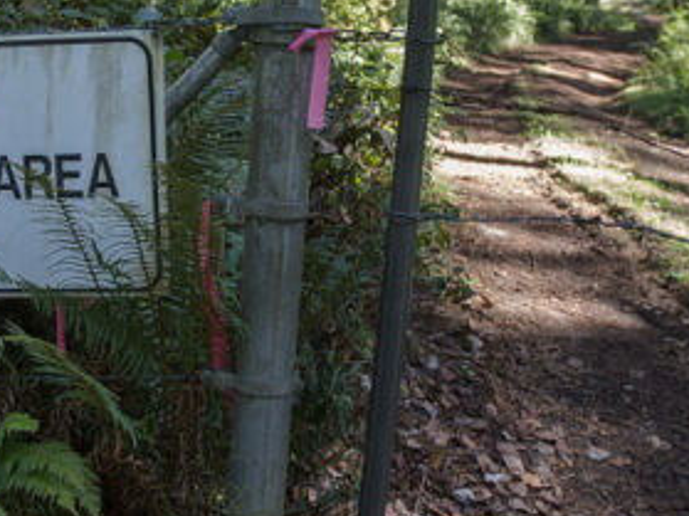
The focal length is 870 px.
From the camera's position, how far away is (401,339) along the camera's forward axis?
2.23m

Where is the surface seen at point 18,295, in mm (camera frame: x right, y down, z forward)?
(-774, 92, 1986)

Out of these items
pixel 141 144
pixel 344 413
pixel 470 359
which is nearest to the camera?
pixel 141 144

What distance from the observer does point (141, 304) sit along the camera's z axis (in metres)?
2.05

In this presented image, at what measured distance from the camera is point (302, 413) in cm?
271

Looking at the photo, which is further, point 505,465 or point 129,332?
point 505,465

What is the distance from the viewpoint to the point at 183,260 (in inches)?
78.8

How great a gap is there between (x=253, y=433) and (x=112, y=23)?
1.77 m

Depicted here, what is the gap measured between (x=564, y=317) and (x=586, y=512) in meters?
1.97

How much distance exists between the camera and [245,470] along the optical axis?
204 centimetres

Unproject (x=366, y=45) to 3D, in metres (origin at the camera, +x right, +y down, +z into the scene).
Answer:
(0.11, -1.28, 5.38)

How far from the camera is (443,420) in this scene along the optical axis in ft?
13.6

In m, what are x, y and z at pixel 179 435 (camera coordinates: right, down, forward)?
(-0.41, 0.44, 2.16)

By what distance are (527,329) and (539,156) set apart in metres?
3.98

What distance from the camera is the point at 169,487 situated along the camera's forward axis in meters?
2.19

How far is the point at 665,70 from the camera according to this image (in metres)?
15.4

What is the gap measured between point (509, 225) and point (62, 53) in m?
5.40

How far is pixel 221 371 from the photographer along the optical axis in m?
2.03

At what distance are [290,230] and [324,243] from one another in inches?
55.5

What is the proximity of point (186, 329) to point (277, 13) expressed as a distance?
0.76 m

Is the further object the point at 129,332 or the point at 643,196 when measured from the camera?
the point at 643,196

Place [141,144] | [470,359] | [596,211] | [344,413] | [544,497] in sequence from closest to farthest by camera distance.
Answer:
[141,144]
[344,413]
[544,497]
[470,359]
[596,211]

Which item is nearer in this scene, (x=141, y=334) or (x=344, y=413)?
(x=141, y=334)
